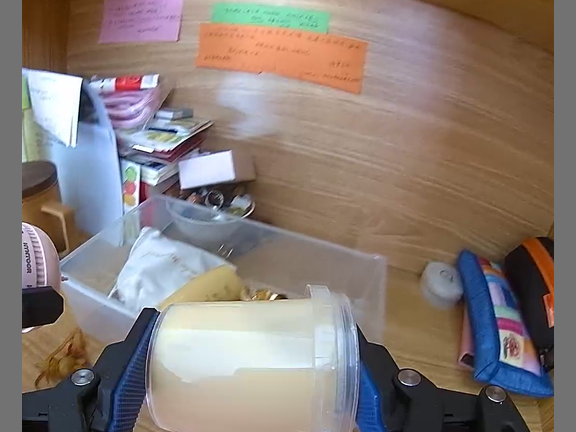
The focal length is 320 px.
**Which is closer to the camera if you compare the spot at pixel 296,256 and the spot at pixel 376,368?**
The spot at pixel 376,368.

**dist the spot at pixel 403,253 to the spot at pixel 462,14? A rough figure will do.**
Just about 318 millimetres.

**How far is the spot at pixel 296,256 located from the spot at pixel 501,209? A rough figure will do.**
Roughly 282 millimetres.

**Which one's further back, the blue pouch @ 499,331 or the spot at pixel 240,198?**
The spot at pixel 240,198 sits farther back.

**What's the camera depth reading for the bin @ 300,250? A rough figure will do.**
Maybe 311 millimetres.

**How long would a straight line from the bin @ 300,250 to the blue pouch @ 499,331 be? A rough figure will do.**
Estimated: 225 millimetres.

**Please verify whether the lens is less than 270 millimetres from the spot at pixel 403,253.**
no

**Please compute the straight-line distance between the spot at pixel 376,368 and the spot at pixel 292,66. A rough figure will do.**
They're about 345 millimetres apart.

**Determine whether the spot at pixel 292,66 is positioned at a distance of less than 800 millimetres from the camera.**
yes

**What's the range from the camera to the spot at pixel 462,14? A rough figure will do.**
Approximately 263 millimetres.

